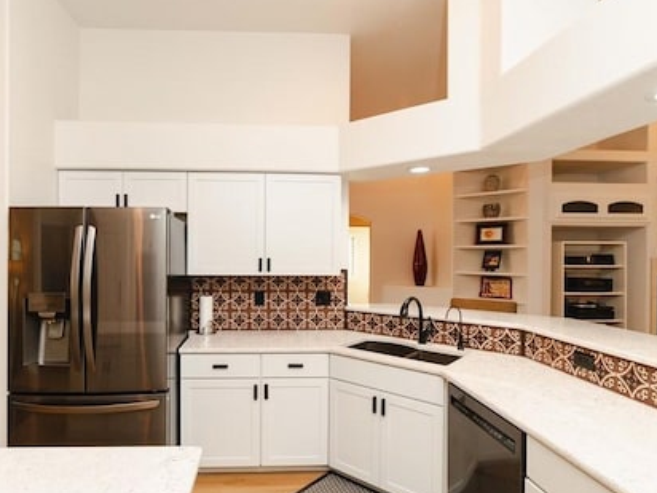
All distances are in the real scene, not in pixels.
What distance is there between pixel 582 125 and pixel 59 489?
8.21ft

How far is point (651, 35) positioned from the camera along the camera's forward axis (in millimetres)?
1575

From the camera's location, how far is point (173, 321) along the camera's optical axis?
2.49m

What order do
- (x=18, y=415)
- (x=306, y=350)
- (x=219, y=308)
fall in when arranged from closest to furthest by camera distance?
1. (x=18, y=415)
2. (x=306, y=350)
3. (x=219, y=308)

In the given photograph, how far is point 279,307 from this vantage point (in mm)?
3437

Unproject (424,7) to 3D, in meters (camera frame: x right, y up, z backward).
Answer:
(0.68, 1.77, -3.39)

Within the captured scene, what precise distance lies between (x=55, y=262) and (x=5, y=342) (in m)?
0.53

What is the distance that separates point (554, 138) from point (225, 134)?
2.06 m

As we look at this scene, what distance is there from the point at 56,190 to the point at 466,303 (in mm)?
3687

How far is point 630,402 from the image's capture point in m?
1.81

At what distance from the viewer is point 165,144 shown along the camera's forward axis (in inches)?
118

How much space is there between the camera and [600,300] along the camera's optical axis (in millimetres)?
5210

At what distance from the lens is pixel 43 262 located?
2106 mm

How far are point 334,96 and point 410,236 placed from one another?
345 cm

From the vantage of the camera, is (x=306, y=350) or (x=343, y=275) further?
(x=343, y=275)

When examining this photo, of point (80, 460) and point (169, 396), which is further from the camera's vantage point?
point (169, 396)

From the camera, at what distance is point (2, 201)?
83.9 inches

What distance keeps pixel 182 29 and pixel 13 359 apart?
2820 millimetres

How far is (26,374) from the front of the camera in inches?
80.4

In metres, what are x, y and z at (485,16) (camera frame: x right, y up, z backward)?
(0.88, 1.32, -2.68)

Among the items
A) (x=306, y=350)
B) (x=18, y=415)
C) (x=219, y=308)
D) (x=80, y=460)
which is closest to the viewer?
(x=80, y=460)

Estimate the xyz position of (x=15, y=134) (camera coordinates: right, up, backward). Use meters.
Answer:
(-1.84, 0.65, -2.26)
